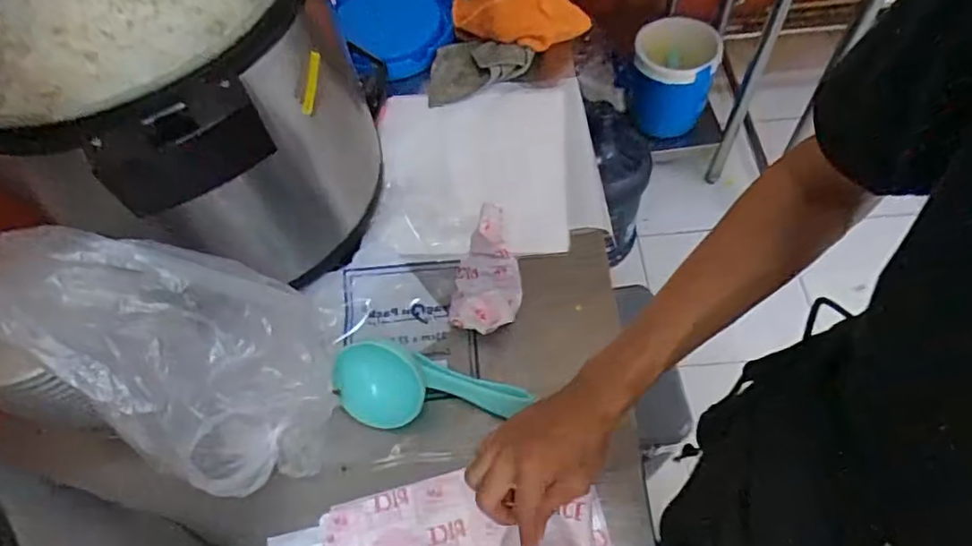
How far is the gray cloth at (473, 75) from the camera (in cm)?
86.2
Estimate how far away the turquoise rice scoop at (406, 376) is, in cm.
61.3
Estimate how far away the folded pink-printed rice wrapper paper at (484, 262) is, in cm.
64.0
